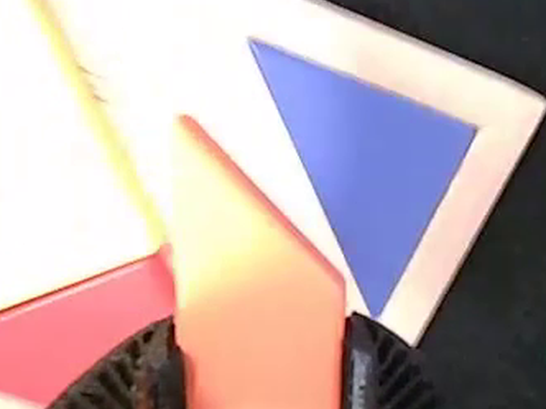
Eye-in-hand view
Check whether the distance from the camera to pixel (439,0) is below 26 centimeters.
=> yep
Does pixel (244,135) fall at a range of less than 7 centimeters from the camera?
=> nope
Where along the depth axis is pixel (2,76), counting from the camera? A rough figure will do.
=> Measured from the camera, pixel (2,76) is 15 centimeters away.
